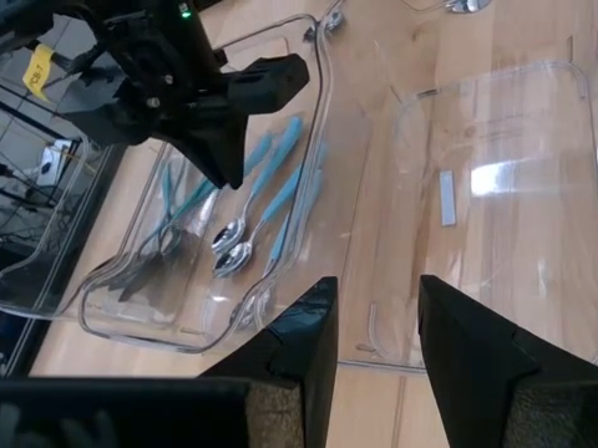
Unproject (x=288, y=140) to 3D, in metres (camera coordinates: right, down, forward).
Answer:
(-0.010, -0.085, 0.410)

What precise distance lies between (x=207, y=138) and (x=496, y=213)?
8.64 inches

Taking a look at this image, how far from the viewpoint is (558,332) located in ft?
0.71

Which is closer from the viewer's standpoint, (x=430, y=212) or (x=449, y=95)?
(x=430, y=212)

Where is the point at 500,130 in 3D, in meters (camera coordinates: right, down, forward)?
(0.151, -0.071, 0.290)

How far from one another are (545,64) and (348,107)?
0.17 meters

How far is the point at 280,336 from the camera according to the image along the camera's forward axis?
7.1cm

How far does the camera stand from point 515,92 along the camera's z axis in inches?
11.60

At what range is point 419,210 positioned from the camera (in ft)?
0.99

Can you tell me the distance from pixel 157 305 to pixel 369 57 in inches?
13.38

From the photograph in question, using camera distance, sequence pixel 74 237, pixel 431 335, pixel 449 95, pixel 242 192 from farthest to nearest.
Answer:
pixel 74 237 → pixel 242 192 → pixel 449 95 → pixel 431 335

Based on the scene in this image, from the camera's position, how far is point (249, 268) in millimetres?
382

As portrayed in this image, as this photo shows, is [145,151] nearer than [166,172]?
No

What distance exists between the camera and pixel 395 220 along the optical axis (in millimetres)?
311

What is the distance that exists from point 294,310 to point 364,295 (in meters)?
0.23

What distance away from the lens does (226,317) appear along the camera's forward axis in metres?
0.38

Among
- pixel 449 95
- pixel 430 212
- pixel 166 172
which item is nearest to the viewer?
pixel 430 212

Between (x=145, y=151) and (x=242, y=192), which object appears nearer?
(x=242, y=192)

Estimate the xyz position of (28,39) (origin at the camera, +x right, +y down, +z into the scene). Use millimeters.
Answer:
(-139, -96, 221)

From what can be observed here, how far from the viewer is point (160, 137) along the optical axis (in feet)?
1.04

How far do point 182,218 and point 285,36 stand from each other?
0.26m

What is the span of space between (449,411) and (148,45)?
26.5cm

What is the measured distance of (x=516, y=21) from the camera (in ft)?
1.05
